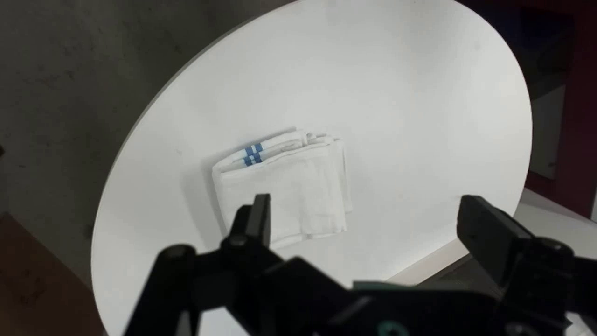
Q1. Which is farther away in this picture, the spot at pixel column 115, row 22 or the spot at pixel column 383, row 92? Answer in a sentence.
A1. Given the spot at pixel column 115, row 22 and the spot at pixel column 383, row 92, the farther one from the lens is the spot at pixel column 115, row 22.

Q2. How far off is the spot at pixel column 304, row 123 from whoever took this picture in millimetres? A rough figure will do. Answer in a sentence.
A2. The spot at pixel column 304, row 123 lies at roughly 511 mm from the camera.

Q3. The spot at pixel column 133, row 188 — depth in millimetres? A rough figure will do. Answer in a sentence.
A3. Relative to the camera, the spot at pixel column 133, row 188 sits at a depth of 462 mm.

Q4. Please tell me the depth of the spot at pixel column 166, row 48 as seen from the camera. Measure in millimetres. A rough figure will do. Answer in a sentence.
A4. The camera sees the spot at pixel column 166, row 48 at a depth of 1071 mm.

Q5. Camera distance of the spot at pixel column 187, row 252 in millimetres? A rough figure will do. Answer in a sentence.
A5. From the look of it, the spot at pixel column 187, row 252 is 104 mm from the camera.

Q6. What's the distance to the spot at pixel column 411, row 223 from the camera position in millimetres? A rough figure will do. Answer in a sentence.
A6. From the lens, the spot at pixel column 411, row 223 is about 710 mm away.

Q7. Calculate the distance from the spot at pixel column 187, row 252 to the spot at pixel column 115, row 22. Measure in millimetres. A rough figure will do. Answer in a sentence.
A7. The 3D distance between the spot at pixel column 187, row 252 and the spot at pixel column 115, row 22 comes to 1119 mm.

